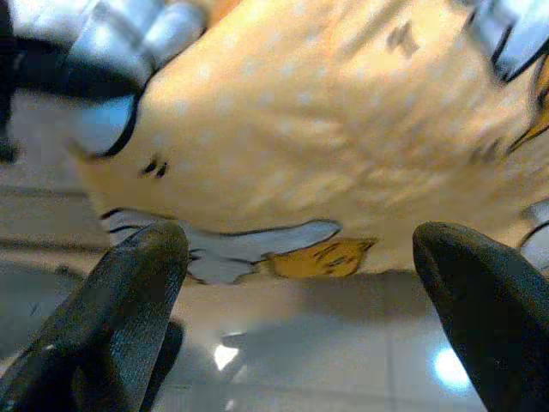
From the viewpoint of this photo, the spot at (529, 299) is 61 millimeters away.
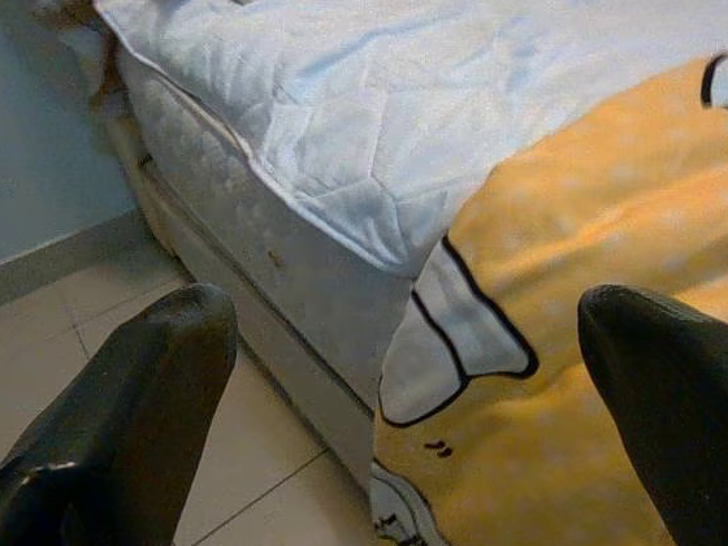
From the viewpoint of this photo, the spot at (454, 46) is 438 millimeters away.
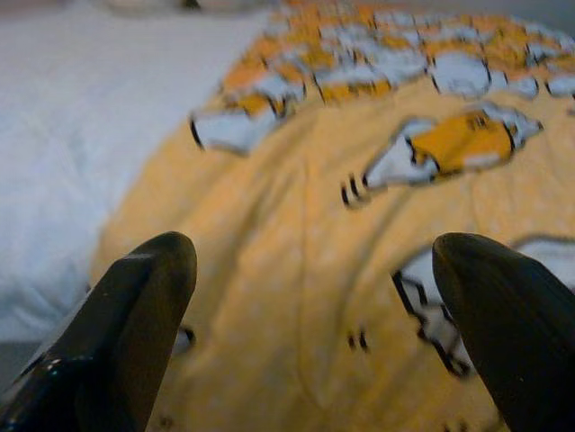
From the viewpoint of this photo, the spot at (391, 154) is 373 millimeters away.
